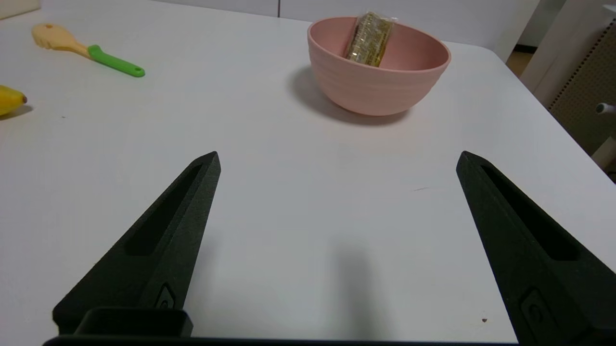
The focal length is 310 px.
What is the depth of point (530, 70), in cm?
121.1
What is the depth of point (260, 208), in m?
0.239
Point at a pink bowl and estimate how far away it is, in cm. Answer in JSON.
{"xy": [377, 81], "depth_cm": 28.4}
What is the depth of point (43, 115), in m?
0.295
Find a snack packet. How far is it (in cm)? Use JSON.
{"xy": [370, 38], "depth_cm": 33.9}
